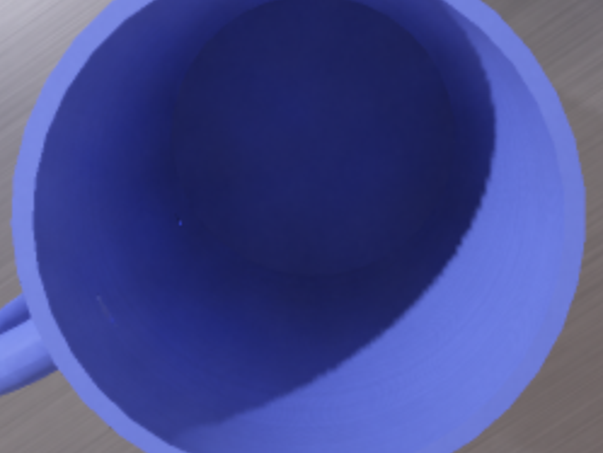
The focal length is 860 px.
- please estimate depth for the surface at <173, 301>
I need it in mm. Answer in JSON.
- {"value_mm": 178}
- How far is the surface at <507, 202> to the mug at <291, 219>, in mm? Answer in JSON.
- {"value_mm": 86}
- Let me check the distance from the surface at <449, 153> to the surface at <32, 282>. I need it in mm. Answer in JSON.
- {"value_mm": 133}
- Any idea how far the surface at <73, 90> is from the surface at <257, 287>, in mm? Answer in JSON.
- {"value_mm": 104}
